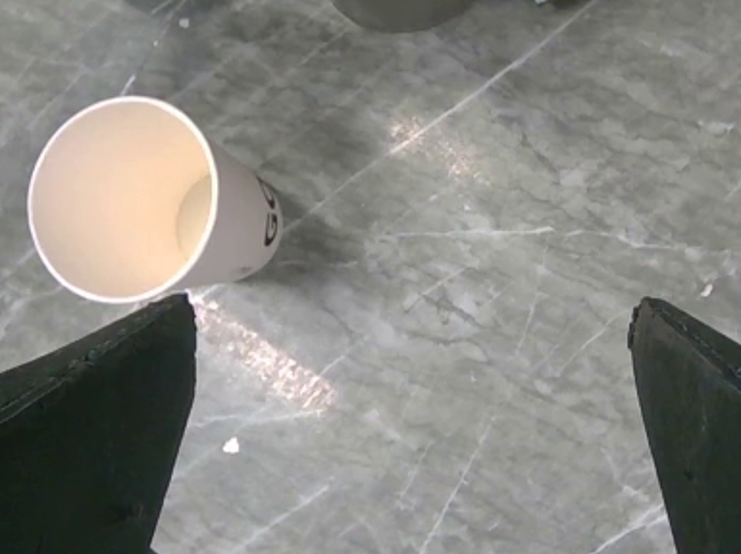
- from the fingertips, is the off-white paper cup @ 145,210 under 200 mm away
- no
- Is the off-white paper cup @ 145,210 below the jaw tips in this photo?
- no
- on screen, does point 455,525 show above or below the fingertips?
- below
